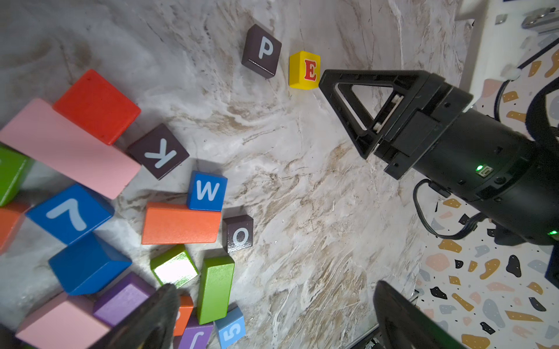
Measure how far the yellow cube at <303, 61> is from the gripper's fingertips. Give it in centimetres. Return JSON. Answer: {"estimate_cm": 19.5}
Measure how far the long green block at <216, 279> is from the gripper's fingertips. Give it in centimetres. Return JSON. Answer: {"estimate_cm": 12.3}
